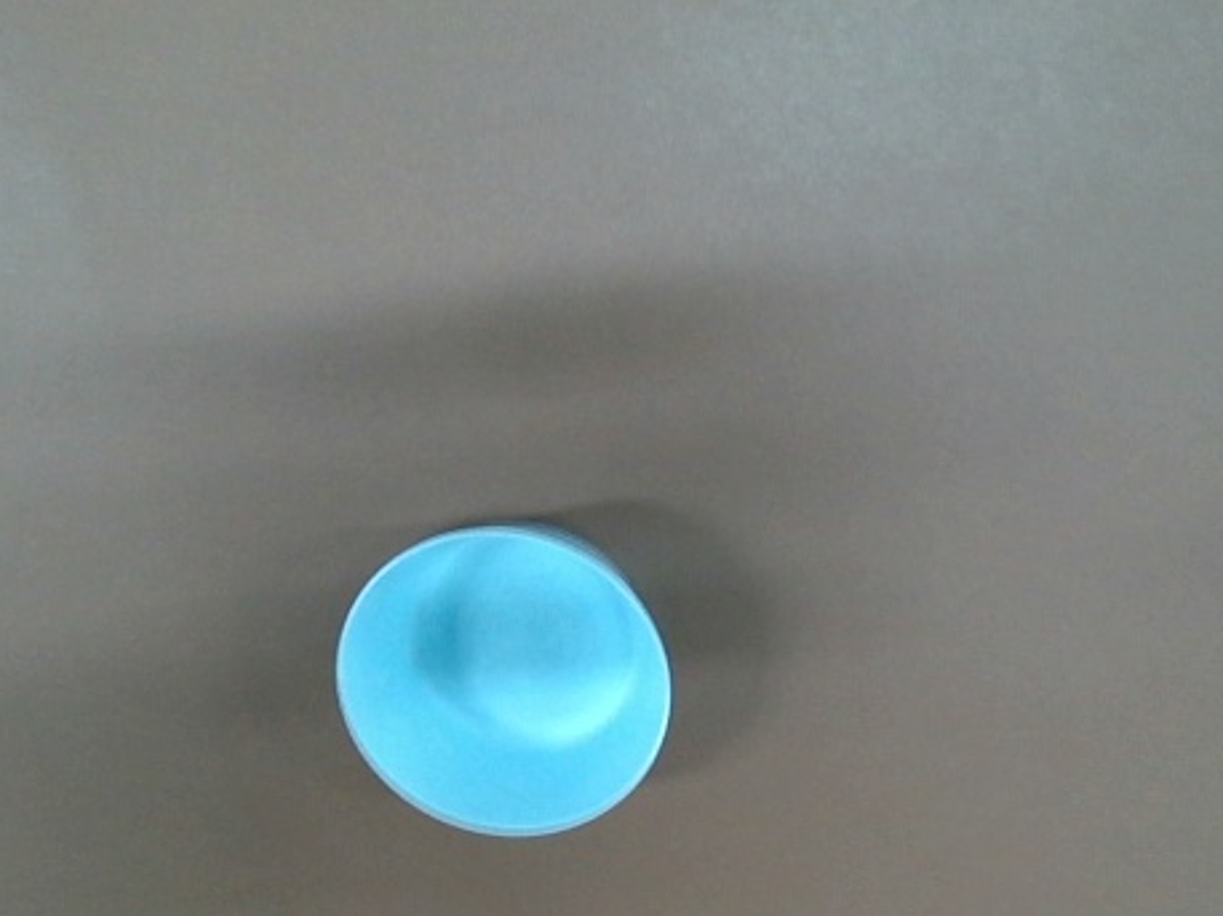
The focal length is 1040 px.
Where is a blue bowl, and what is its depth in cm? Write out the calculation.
Location: (503, 682)
Opposite edges: (337, 680), (668, 680)
Size in the image = 668 - 337 = 331 px
Real size ≈ 12.0 cm
Distance = focal length × real size / size in the image = 1040 × 12.0 / 331 = 37.7 cm
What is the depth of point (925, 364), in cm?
35.8
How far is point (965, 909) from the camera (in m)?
0.44
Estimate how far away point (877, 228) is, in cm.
34.4
